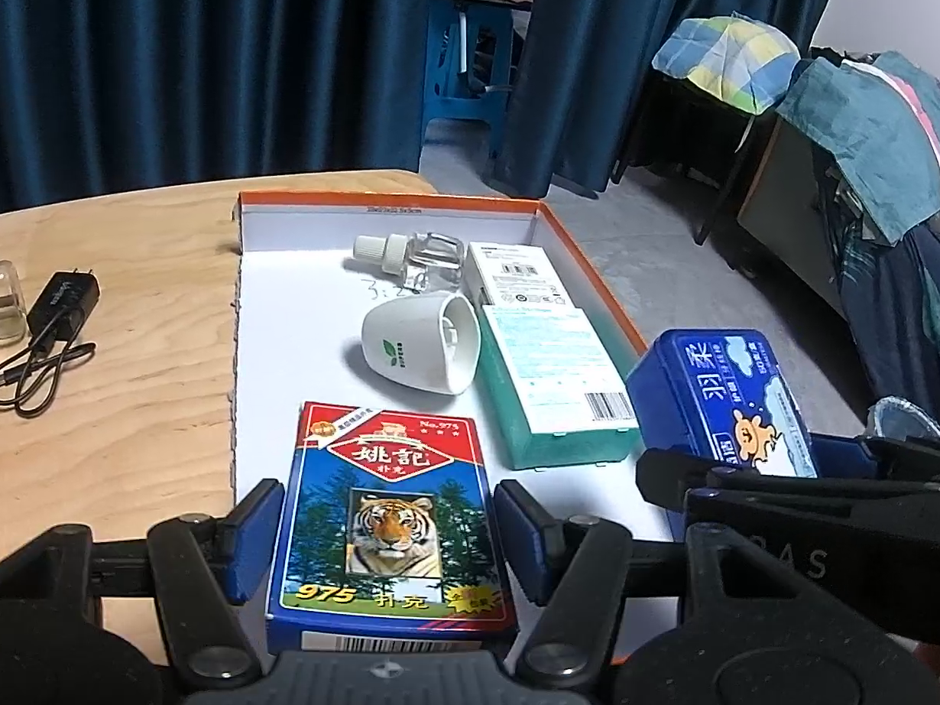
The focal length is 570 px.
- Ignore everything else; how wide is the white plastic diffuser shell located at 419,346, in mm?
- 67 mm.
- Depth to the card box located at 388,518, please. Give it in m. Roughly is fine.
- 0.14 m.
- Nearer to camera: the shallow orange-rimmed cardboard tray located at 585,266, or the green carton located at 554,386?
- The green carton.
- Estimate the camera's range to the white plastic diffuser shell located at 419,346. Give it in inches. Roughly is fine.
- 12 in.
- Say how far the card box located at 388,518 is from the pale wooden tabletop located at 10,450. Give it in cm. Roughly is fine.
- 24 cm.
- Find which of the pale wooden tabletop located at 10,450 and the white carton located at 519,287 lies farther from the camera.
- The white carton.
